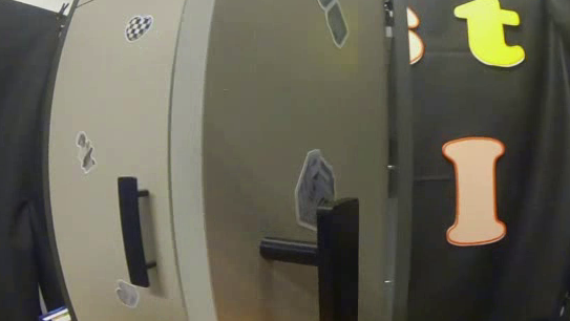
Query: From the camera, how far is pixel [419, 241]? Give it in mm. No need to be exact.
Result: 802
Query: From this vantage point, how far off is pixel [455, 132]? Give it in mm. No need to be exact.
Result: 784
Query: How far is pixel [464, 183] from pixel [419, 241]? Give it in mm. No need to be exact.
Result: 214
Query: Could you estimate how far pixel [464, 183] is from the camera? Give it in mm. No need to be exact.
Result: 772
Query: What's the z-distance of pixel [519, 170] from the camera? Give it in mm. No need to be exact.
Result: 717
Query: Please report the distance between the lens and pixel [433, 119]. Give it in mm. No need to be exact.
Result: 804
